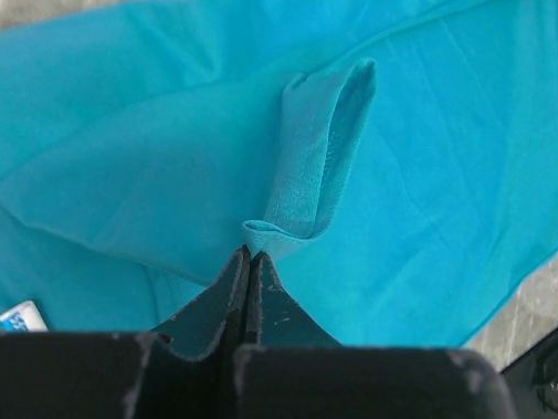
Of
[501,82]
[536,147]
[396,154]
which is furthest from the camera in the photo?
[536,147]

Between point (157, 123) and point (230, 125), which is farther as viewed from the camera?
point (230, 125)

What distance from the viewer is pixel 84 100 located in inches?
8.41

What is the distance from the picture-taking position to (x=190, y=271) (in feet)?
0.80

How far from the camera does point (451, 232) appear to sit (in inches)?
15.30

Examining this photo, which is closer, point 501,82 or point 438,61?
point 438,61

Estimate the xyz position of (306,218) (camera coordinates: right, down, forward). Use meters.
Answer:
(0.011, 0.003, 0.168)

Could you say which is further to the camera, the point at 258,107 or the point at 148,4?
the point at 258,107

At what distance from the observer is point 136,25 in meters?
0.22

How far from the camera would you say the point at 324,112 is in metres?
0.20

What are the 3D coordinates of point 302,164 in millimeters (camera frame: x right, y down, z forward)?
(10, -19, 182)

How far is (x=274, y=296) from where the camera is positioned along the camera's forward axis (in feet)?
0.33

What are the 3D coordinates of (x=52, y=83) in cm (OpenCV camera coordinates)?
(-10.9, -6.1, 20.5)

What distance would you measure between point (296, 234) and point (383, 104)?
20.7cm

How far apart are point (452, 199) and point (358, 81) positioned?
21.4 cm

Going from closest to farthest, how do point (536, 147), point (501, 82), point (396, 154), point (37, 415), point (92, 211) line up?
point (37, 415) → point (92, 211) → point (396, 154) → point (501, 82) → point (536, 147)

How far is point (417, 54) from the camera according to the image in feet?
1.14

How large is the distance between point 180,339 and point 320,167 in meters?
0.12

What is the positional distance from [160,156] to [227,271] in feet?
0.43

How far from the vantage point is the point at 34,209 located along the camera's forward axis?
205 mm

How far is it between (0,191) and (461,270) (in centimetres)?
36.6

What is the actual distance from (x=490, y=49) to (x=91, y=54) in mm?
350

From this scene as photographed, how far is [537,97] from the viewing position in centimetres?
44.5
